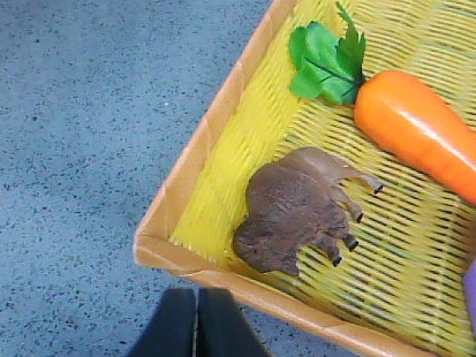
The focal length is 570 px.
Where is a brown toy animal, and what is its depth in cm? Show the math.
Position in the image: (295, 195)
Edge pixels: (247, 191), (357, 239)
Size in pixels = sqrt((357 - 247)^2 + (239 - 191)^2) = 120 px
Actual size: about 5.9 cm
Depth = focal length * actual size / size in pixels = 570 * 5.9 / 120 = 28.0 cm
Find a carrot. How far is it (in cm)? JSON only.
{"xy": [400, 112], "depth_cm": 32.4}
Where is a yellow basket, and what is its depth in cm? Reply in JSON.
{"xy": [446, 2], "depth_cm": 43.3}
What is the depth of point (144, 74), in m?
0.383
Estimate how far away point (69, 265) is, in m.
0.307
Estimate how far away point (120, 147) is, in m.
0.350
